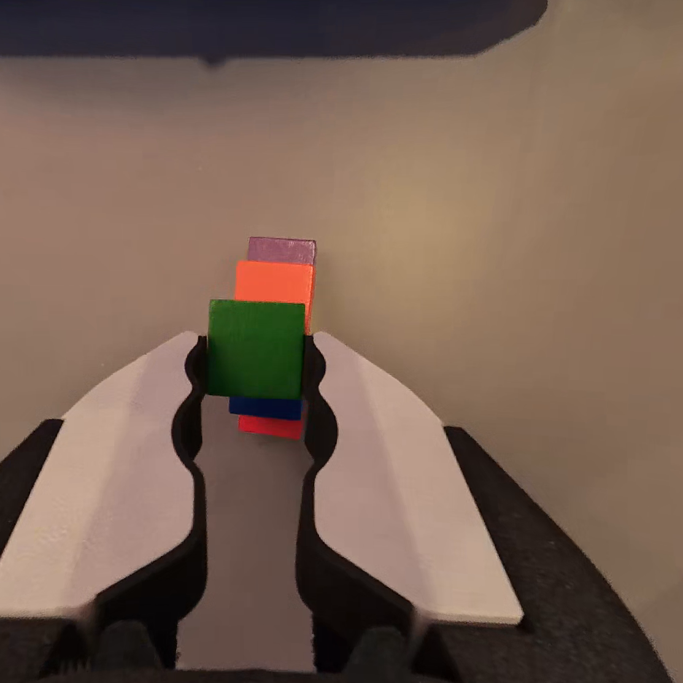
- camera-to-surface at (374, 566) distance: 7 centimeters
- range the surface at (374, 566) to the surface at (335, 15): 21 centimeters
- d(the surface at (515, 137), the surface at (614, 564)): 18 centimeters
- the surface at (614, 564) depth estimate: 22 centimeters
